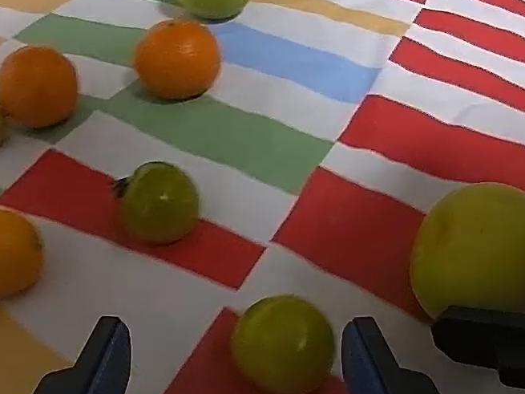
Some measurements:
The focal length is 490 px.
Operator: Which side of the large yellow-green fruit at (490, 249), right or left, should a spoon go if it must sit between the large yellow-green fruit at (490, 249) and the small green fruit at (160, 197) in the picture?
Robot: Left.
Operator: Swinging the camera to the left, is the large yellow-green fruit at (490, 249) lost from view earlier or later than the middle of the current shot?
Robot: Earlier.
